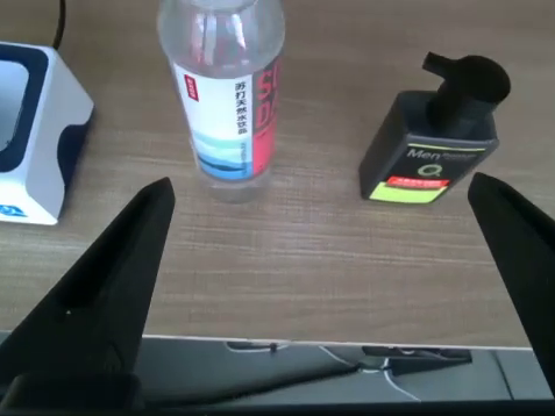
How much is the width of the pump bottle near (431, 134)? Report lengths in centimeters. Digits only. 6.9
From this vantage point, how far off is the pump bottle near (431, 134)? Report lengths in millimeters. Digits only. 227
